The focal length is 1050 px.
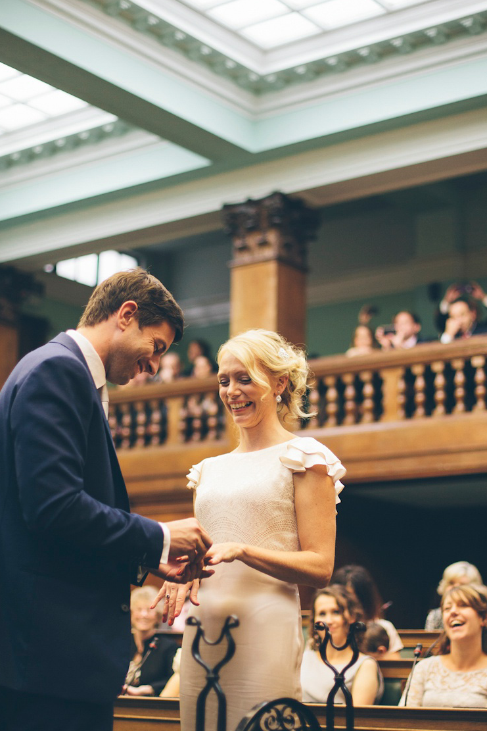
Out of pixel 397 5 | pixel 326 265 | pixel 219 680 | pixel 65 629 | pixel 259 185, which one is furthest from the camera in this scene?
pixel 326 265

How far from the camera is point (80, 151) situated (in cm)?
1083

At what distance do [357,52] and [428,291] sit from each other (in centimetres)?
390

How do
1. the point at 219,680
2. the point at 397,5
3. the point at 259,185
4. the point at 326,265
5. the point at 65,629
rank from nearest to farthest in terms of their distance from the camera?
1. the point at 65,629
2. the point at 219,680
3. the point at 397,5
4. the point at 259,185
5. the point at 326,265

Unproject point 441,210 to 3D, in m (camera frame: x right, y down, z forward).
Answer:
(2.33, -1.82, 12.31)

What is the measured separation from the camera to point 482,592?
5036mm

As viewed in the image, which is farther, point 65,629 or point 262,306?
point 262,306

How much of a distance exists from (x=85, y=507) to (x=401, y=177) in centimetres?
800

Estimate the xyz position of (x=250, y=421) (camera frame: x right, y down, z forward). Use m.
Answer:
(0.02, 0.14, 2.67)

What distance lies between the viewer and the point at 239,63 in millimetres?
9113

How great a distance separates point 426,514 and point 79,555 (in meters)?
9.79

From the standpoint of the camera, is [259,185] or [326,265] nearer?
[259,185]

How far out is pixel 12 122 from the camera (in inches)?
419

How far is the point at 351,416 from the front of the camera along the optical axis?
369 inches

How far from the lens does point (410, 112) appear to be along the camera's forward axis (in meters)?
8.87

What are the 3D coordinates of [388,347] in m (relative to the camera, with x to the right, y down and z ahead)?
(1.31, -0.16, 9.46)

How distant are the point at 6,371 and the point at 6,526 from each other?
10.1 metres

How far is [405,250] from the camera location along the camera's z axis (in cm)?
1299

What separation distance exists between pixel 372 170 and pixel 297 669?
7406 mm

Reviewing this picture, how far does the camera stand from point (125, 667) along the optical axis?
2.14 metres

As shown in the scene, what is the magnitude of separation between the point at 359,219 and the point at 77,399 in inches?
457

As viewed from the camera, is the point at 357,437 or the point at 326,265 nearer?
the point at 357,437

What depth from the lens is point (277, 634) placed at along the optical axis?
8.14 feet
